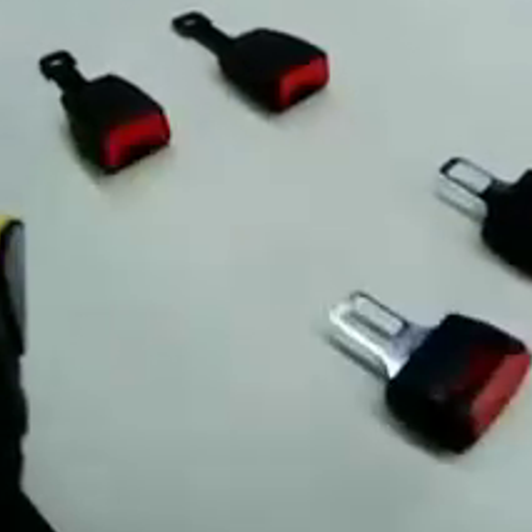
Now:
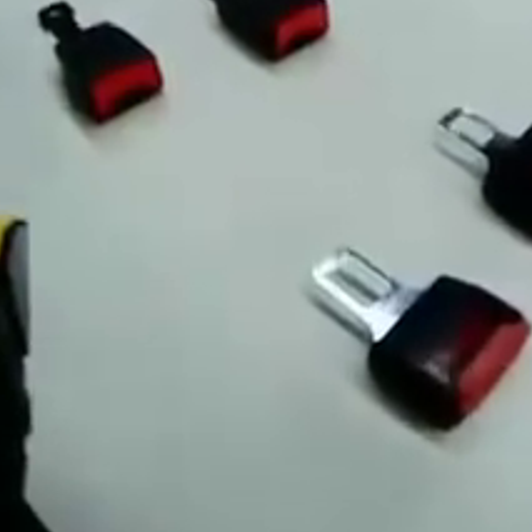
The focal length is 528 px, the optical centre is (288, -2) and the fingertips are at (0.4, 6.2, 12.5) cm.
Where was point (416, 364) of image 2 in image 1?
[429, 395]
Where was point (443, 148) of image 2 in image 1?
[443, 195]
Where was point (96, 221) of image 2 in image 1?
[111, 269]
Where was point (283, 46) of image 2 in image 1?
[286, 98]
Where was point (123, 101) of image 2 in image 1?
[133, 152]
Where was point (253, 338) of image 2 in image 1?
[273, 377]
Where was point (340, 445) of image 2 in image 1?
[353, 471]
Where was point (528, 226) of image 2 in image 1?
[525, 264]
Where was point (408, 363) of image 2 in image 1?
[421, 394]
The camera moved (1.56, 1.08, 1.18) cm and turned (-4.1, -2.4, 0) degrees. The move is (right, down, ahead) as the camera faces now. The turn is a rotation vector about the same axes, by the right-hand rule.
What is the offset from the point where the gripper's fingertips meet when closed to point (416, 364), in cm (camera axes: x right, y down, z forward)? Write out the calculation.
In image 1: (429, 395)
Lens distortion: too large to triangulate
Depth by eye ≈ 14.4 cm
Right of the camera ≈ 4.4 cm
Down from the camera ≈ 12.5 cm
From the fingertips = (right, down, depth) - fingertips = (4.4, 12.5, 14.4) - (0.4, 6.2, 12.5) = (4.0, 6.3, 1.9) cm
Would closing now pinch that exact spot? no
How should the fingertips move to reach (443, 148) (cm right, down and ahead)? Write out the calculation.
In image 1: (443, 195)
Lens distortion: too large to triangulate
Depth by eye ≈ 26.6 cm
Right of the camera ≈ 8.3 cm
Down from the camera ≈ 8.1 cm
From the fingertips = (right, down, depth) - fingertips = (8.3, 8.1, 26.6) - (0.4, 6.2, 12.5) = (7.9, 1.9, 14.1) cm
Would closing now pinch that exact spot? no
